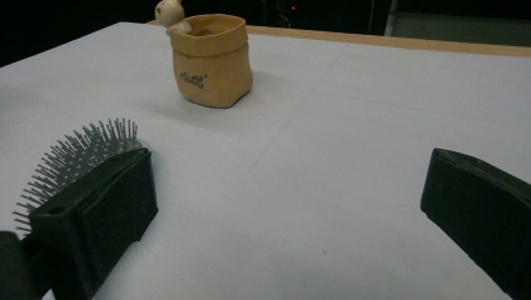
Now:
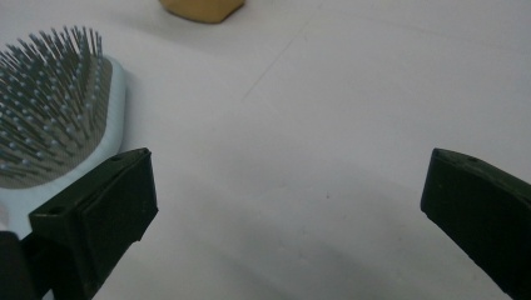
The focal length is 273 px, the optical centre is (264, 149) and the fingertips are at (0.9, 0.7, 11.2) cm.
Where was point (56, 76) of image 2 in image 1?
[95, 155]
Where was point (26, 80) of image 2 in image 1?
[74, 159]
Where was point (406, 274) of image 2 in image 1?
out of view
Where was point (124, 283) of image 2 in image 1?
out of view
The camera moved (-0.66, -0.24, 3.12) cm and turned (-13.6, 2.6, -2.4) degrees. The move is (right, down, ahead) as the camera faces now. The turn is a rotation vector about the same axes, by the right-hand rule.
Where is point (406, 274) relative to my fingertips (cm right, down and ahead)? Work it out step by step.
Same point in image 1: out of view, so can't triangulate
Depth by eye ≈ 12.0 cm
Right of the camera = (x - centre x) · depth / focal length = (406 - 264) · 12.0 / 273 = 6.2 cm
Down from the camera = (y - centre y) · depth / focal length = (274 - 149) · 12.0 / 273 = 5.5 cm
Offset = (right, down, depth) - fingertips = (6.2, 5.5, 12.0) - (0.9, 0.7, 11.2) = (5.3, 4.8, 0.8) cm
Would the fingertips close on that exact spot? no
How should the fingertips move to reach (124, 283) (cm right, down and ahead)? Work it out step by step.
Same point in image 1: out of view, so can't triangulate
Depth by eye ≈ 12.0 cm
Right of the camera = (x - centre x) · depth / focal length = (124 - 264) · 12.0 / 273 = -6.2 cm
Down from the camera = (y - centre y) · depth / focal length = (283 - 149) · 12.0 / 273 = 5.9 cm
Offset = (right, down, depth) - fingertips = (-6.2, 5.9, 12.0) - (0.9, 0.7, 11.2) = (-7.1, 5.2, 0.8) cm
Would the fingertips close on that exact spot? no
